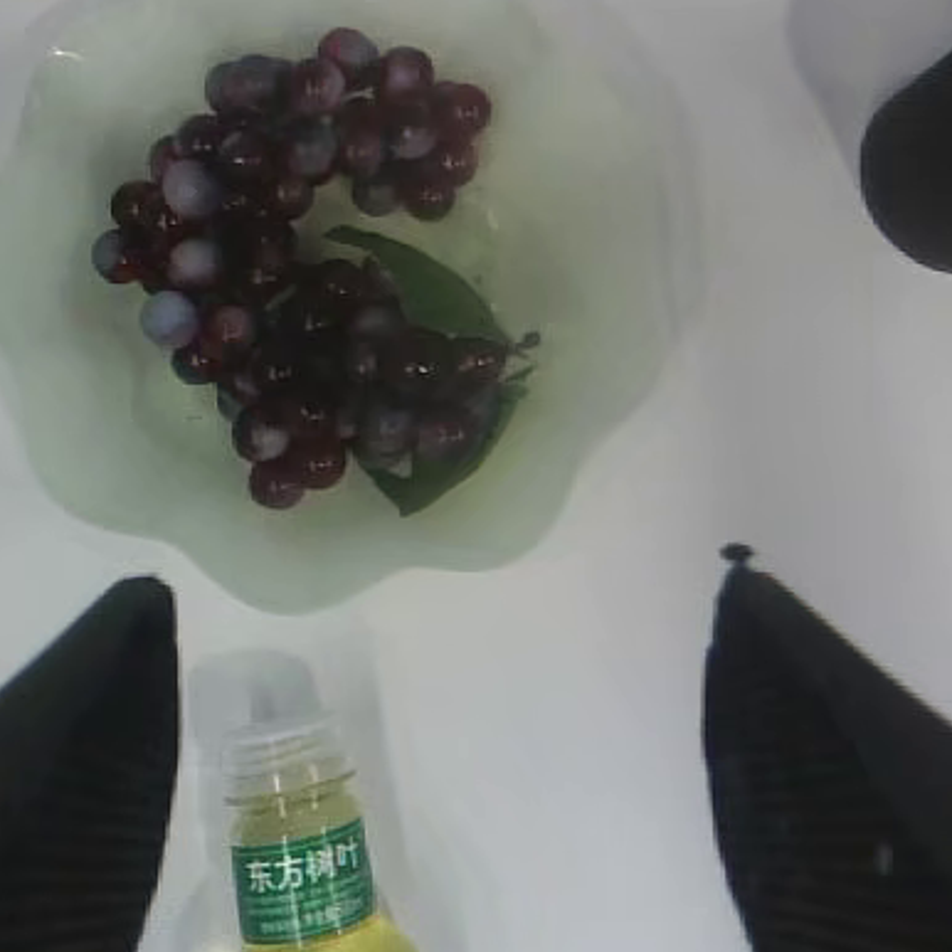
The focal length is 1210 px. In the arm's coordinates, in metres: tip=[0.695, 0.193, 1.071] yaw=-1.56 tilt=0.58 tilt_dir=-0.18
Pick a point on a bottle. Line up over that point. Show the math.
Bottle: at (289, 839)
Going straight down, the gripper lands at: (327, 609)
Error right in the image ≈ -0.010 m
Error up in the image ≈ -0.065 m
Image right, in the arm's axes = (cos(yaw), sin(yaw)) = (cos(-1.56), sin(-1.56)) = (0.011, -1.000)
Image up, in the arm's axes = (-sin(yaw), cos(yaw)) = (1.000, 0.011)
Move = error right × image right + error up × image up = -0.010 × (0.011, -1.000) + (-0.065) × (1.000, 0.011) = (-0.065, 0.009) m
New position = tip + move = (0.695, 0.193) + (-0.065, 0.009) = (0.630, 0.202) m
Distance to move = √((-0.065)² + 0.009²) = 0.066 m
Lined up already (within 0.02 m)? 0.066 ≥ 0.02, so no
